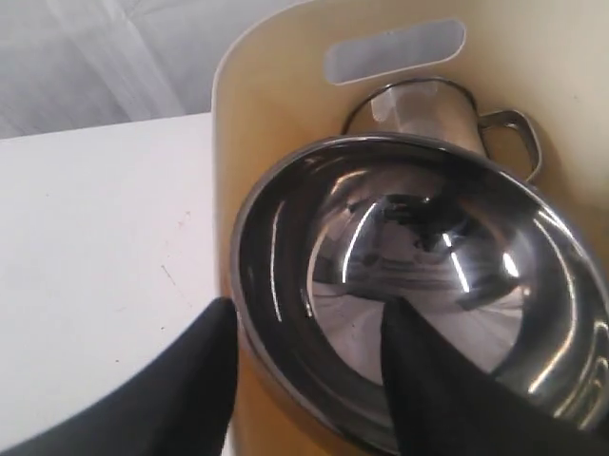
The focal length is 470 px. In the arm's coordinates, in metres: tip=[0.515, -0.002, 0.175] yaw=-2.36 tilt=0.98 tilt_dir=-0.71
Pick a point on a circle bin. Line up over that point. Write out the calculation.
Circle bin: pixel (534, 57)
Spot straight below the gripper: (341, 445)
Offset right in the image ≈ 0.111 m
Offset up in the image ≈ 0.159 m
Image right, in the arm's axes = (cos(yaw), sin(yaw)) = (cos(-2.36), sin(-2.36)) = (-0.710, -0.704)
Image up, in the arm's axes = (-sin(yaw), cos(yaw)) = (0.704, -0.710)
Move = offset right × image right + offset up × image up = 0.111 × (-0.710, -0.704) + 0.159 × (0.704, -0.710) = (0.033, -0.191) m
New position = tip + move = (0.515, -0.002) + (0.033, -0.191) = (0.548, -0.193) m
Distance to move = √(0.033² + (-0.191)²) = 0.194 m
Lined up before the move (within 0.02 m)? 0.194 ≥ 0.02, so no
